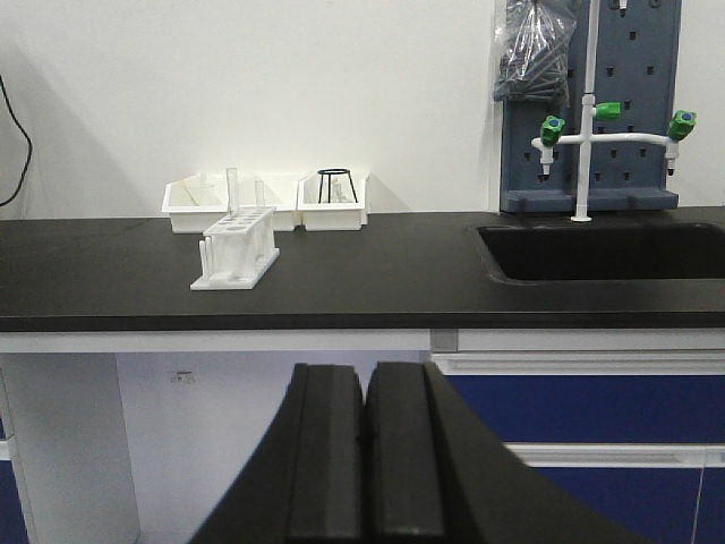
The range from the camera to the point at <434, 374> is 4 inches.
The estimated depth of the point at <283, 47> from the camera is 56 inches.
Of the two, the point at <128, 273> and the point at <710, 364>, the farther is the point at <128, 273>.
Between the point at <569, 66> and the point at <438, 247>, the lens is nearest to the point at <438, 247>.
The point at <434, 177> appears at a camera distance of 58 inches.
